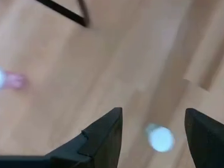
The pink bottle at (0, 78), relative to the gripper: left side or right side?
Left.
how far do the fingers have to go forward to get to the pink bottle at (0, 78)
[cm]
Approx. 14 centimetres.
